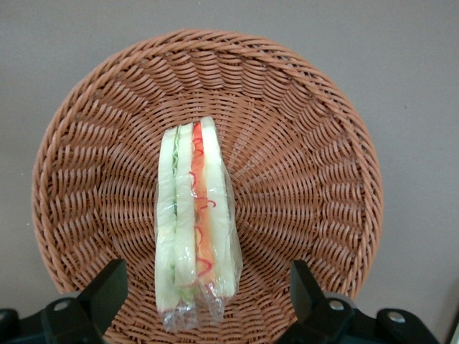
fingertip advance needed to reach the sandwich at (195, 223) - 19 millimetres
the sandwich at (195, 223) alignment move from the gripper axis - 11 millimetres to the left, 19 millimetres up
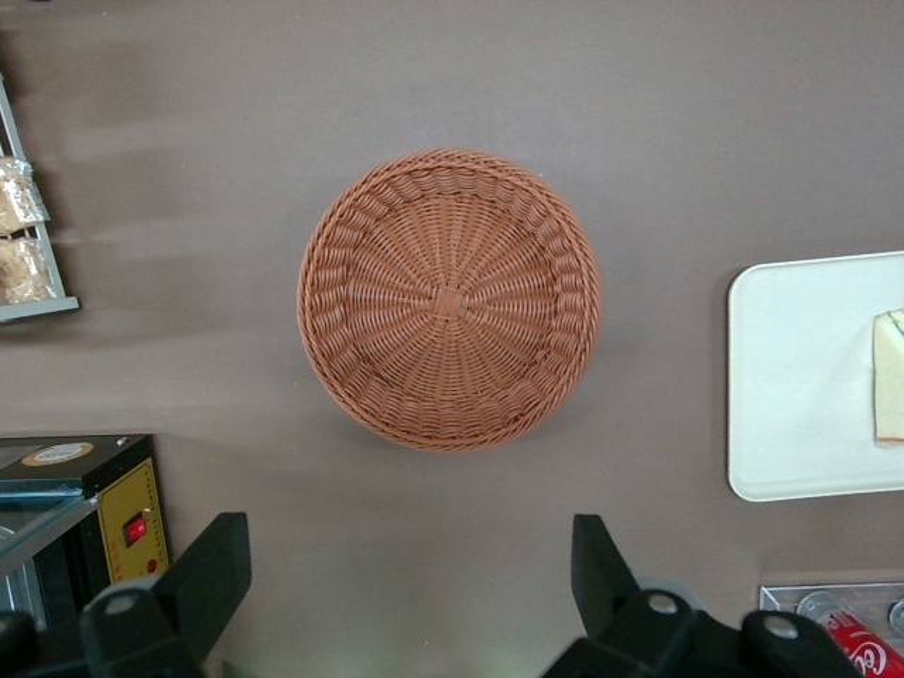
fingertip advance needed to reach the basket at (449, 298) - 415 millimetres
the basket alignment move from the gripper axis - 8 millimetres to the right, 34 millimetres up
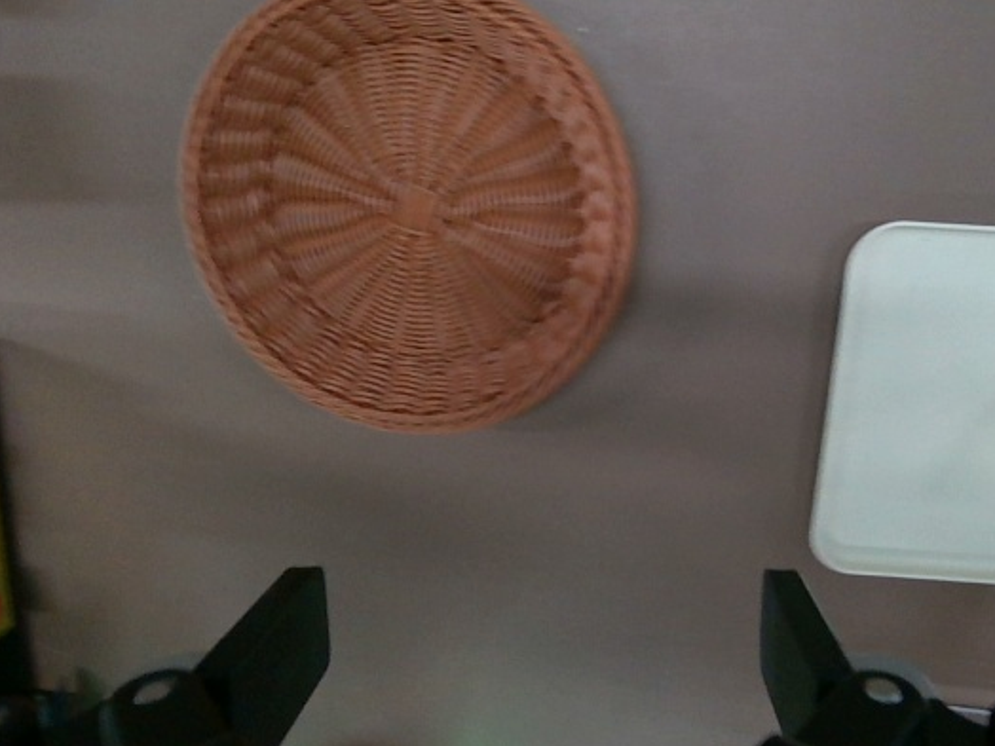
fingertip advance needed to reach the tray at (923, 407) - 357 millimetres
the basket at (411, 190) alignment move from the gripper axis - 117 millimetres to the left, 98 millimetres up
